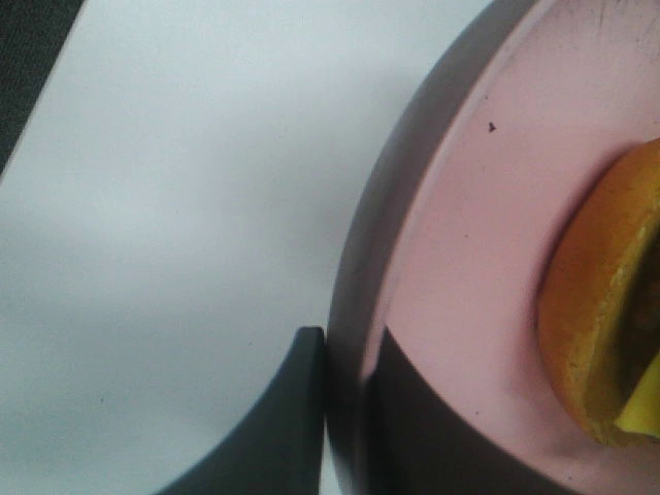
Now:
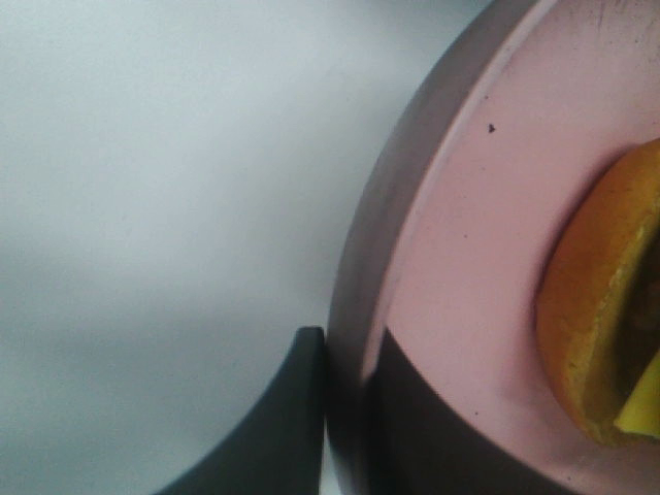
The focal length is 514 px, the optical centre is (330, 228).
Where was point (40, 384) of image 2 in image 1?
[214, 261]
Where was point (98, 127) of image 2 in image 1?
[267, 40]
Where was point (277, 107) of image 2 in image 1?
[405, 30]
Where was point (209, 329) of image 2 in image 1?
[339, 227]
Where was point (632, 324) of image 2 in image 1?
moved
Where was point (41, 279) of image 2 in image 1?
[219, 171]
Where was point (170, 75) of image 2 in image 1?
out of view
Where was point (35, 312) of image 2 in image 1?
[213, 199]
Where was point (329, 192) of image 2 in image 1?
hidden
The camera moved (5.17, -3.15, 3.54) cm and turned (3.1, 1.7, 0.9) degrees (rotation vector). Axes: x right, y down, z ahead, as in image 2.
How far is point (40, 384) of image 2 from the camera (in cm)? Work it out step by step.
Match in image 1: (214, 261)
Lens distortion: small
Corrected for the turn = (214, 261) rotated by (-3.1, -1.7, -0.9) degrees = (198, 291)
Disparity in x = 198 - 40 = 158 px
Pixels from centre = 198 - 330 = -132 px
Depth = (focal length × move right - pixels from centre × move ahead) / disparity = (514 × 5.17 - (-132) × 3.54) / 158 = (2657.38 - (-467.28)) / 158 = 3124.66 / 158 = 19.8 cm
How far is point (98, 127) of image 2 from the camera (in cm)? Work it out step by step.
Match in image 1: (267, 40)
Lens distortion: small
Corrected for the turn = (267, 40) rotated by (-3.1, -1.7, -0.9) degrees = (250, 71)
Disparity in x = 250 - 98 = 152 px
Pixels from centre = 250 - 330 = -80 px
Depth = (focal length × move right - pixels from centre × move ahead) / disparity = (514 × 5.17 - (-80) × 3.54) / 152 = (2657.38 - (-283.2)) / 152 = 2940.58 / 152 = 19.3 cm
